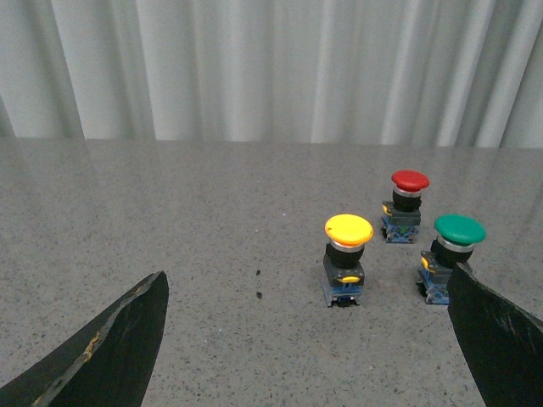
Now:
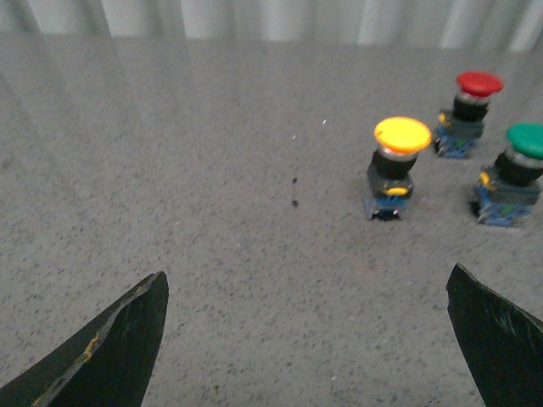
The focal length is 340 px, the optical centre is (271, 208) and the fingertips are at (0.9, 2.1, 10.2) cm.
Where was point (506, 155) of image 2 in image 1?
[438, 242]
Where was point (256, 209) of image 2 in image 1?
[222, 303]
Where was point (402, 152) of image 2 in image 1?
[349, 245]
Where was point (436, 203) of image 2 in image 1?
[388, 287]
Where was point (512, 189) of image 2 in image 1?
[449, 271]
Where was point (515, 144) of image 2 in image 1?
[442, 233]
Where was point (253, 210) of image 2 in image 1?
[219, 304]
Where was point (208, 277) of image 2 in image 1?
[174, 378]
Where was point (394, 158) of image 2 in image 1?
[344, 250]
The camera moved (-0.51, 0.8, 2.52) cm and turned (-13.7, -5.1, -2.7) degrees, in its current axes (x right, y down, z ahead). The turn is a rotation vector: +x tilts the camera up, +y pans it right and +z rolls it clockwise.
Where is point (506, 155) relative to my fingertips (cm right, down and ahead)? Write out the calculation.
In image 1: (438, 242)
Lens distortion: small
Corrected for the turn = (438, 242) rotated by (13.7, 5.1, 2.7) degrees = (478, 169)
Shift in x = 478 - 506 = -28 px
Pixels from centre = 478 - 271 = 207 px
Depth = (focal length * move right - pixels from centre * move ahead) / shift = (340 * (-0.51) - 207 * 2.52) / (-28) = (-173.4 - 521.64) / (-28) = -695.04 / (-28) = 24.8 cm
Right of the camera ≈ 17.4 cm
Down from the camera ≈ -3.9 cm
Offset = (right, down, depth) - fingertips = (17.4, -3.9, 24.8) - (0.9, 2.1, 10.2) = (16.5, -6.0, 14.6) cm
Is that point where the fingertips would close? no
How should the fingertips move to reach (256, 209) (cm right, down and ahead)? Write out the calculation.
In image 1: (222, 303)
Lens distortion: small
Corrected for the turn = (222, 303) rotated by (13.7, 5.1, 2.7) degrees = (252, 217)
Shift in y = 217 - 209 = 8 px, too small to triangulate
Depth by eye ≈ 28.7 cm
Right of the camera = (x - centre x) * depth / focal length = (256 - 271) * 28.7 / 340 = -1.3 cm
Down from the camera = (y - centre y) * depth / focal length = (209 - 208) * 28.7 / 340 = 0.1 cm
Offset = (right, down, depth) - fingertips = (-1.3, 0.1, 28.7) - (0.9, 2.1, 10.2) = (-2.2, -2.0, 18.5) cm
Is that point where the fingertips would close? no
